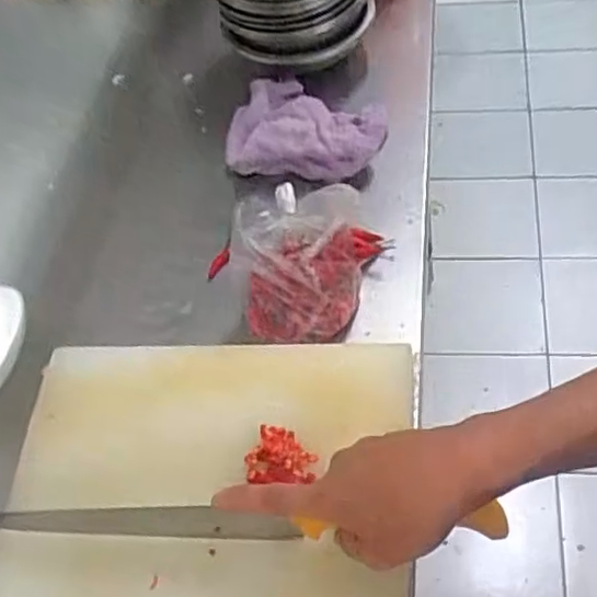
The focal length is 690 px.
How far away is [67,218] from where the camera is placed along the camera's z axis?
39.32 inches

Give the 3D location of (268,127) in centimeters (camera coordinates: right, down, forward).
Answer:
(-2.5, -16.7, 73.1)

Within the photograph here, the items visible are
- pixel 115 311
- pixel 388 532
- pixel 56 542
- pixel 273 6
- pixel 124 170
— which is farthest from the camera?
pixel 115 311

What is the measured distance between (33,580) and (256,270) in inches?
11.36

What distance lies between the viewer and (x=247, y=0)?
78.9 centimetres

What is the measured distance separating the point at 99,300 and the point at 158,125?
276mm

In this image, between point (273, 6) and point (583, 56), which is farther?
point (583, 56)

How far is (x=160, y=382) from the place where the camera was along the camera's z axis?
567 millimetres

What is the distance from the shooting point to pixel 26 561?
1.701 feet

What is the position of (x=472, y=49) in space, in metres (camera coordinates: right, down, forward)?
(0.586, -0.808, 2.346)

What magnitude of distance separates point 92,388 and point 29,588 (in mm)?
154

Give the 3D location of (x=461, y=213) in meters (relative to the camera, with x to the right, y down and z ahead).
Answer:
(0.463, -0.234, 1.933)

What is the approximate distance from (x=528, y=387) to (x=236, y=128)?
3.462 ft

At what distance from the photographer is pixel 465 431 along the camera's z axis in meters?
0.386

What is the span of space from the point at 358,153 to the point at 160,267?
0.411 meters

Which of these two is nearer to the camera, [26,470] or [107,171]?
[26,470]

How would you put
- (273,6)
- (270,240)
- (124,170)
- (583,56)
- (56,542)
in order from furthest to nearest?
(583,56) > (124,170) > (273,6) > (270,240) > (56,542)

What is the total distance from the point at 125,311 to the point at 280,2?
485mm

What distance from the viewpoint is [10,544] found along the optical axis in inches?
21.03

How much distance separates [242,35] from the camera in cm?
81.6

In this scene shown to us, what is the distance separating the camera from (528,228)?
193.0 centimetres

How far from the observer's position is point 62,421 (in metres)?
0.552

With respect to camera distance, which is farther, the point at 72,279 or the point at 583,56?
the point at 583,56
